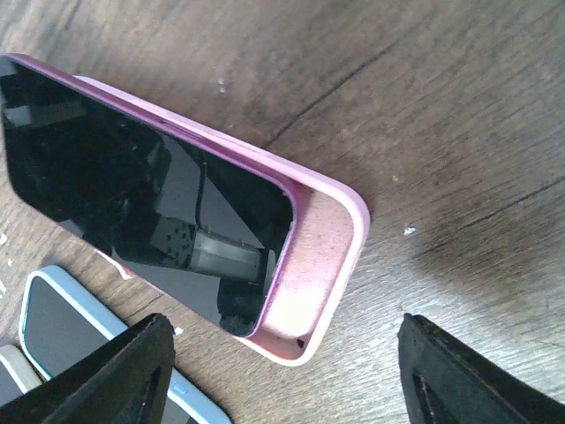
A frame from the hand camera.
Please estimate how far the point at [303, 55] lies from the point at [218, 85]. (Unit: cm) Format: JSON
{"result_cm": 3.5}
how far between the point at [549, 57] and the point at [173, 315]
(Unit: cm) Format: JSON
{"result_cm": 17.5}
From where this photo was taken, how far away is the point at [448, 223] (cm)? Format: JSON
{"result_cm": 10.7}
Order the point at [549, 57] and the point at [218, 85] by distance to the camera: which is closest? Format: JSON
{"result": "point at [549, 57]"}
